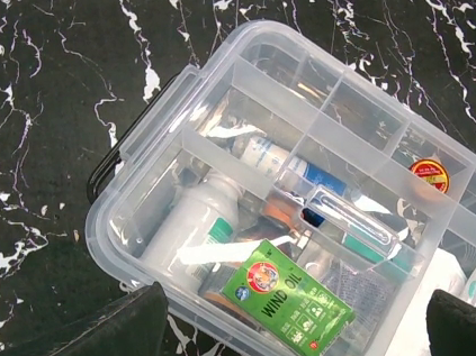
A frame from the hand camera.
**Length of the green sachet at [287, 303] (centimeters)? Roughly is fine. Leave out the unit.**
6

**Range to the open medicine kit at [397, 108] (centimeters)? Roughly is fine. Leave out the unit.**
25

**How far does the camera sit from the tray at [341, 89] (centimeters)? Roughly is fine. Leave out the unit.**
25

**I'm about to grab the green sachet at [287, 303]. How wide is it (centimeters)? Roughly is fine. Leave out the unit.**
3

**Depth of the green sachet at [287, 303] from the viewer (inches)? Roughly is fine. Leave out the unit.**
8

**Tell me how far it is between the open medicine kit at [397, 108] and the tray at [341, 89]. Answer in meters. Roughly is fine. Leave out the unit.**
0.03

